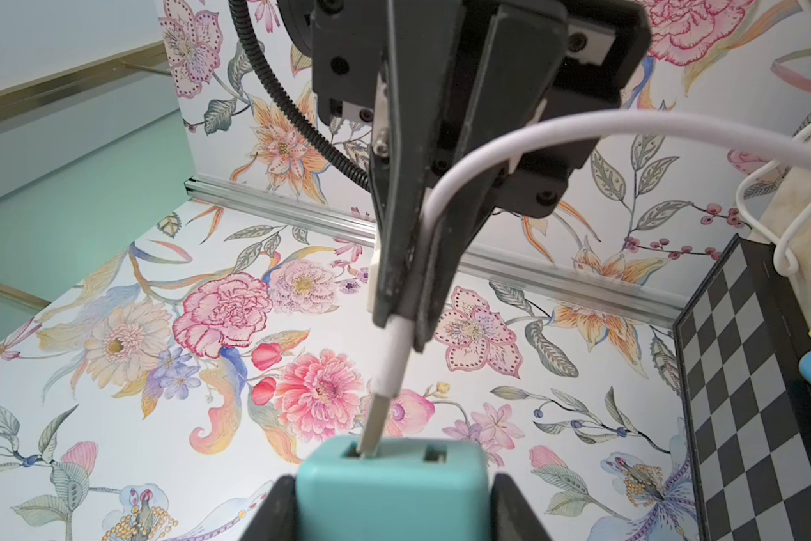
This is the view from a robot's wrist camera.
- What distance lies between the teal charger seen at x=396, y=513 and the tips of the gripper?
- 1.5 cm
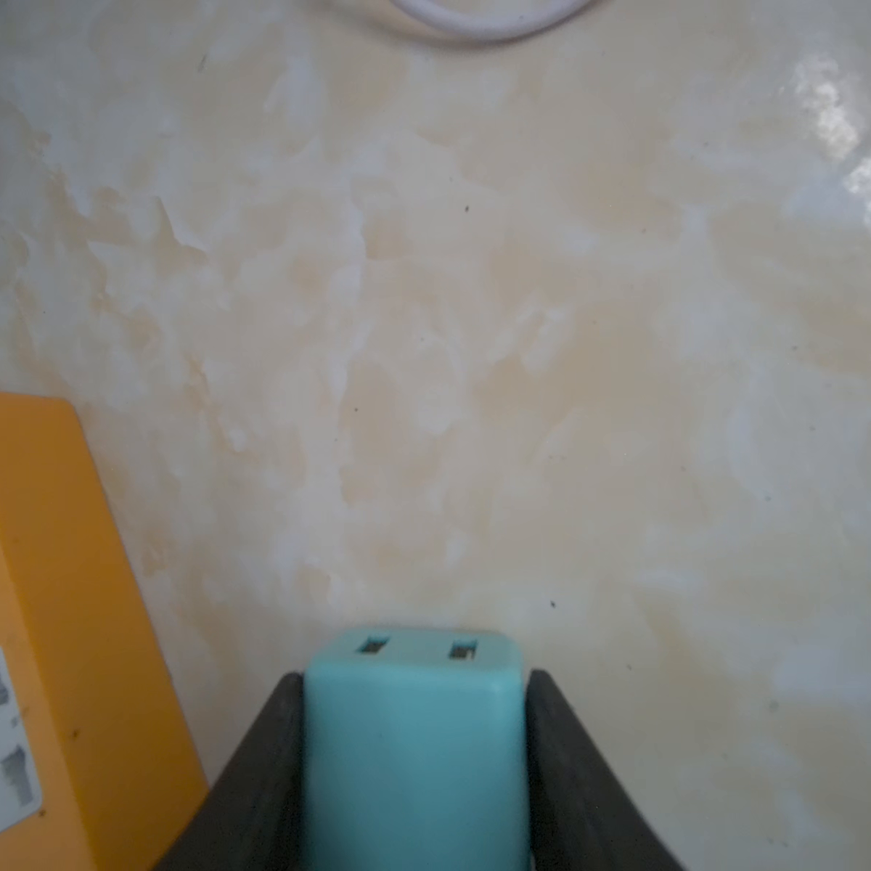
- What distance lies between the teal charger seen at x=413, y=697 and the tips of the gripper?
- 1.7 cm
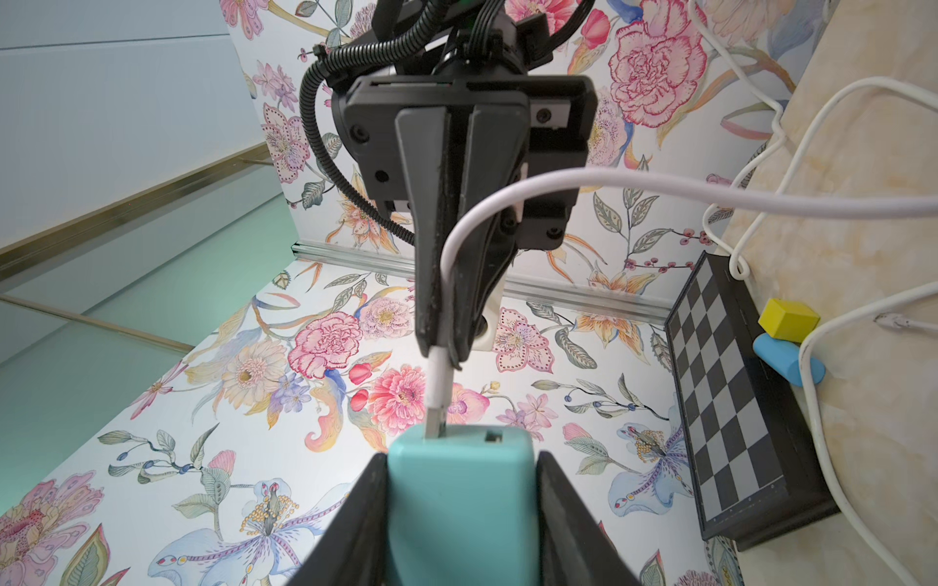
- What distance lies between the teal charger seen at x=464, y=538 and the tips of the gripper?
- 1.7 cm
